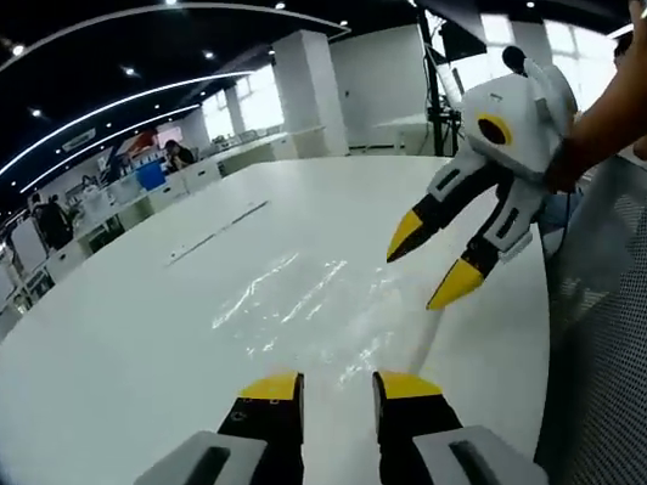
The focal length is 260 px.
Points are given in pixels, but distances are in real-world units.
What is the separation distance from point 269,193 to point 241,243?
28.4cm

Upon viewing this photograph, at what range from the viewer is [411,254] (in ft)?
1.048

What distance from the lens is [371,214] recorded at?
44.9 cm

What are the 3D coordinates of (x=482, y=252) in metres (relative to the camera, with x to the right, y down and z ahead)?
(0.119, 0.006, 0.168)

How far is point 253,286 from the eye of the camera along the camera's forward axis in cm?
32.9

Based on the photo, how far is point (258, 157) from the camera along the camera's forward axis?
2.973m

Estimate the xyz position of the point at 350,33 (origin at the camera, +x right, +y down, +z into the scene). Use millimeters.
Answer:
(433, -3785, 3486)

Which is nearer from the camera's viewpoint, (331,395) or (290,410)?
(290,410)

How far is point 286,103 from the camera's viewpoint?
3.757m

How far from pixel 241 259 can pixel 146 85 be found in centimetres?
520.3

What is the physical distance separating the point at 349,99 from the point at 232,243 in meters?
4.634

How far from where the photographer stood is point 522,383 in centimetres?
13.4

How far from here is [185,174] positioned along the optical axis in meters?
2.060

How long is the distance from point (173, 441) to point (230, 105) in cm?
644.7

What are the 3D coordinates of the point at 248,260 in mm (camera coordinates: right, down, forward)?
(-118, 28, 394)

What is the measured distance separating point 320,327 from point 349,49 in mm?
4988

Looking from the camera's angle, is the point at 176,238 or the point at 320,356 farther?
the point at 176,238

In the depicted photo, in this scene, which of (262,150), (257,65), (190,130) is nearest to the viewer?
(262,150)

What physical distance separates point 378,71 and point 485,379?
15.520ft

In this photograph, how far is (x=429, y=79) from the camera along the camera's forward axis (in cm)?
71.7

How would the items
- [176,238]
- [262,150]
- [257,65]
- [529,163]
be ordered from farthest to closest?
[257,65] > [262,150] > [176,238] > [529,163]

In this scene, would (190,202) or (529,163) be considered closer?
(529,163)

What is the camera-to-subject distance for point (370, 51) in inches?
139.23
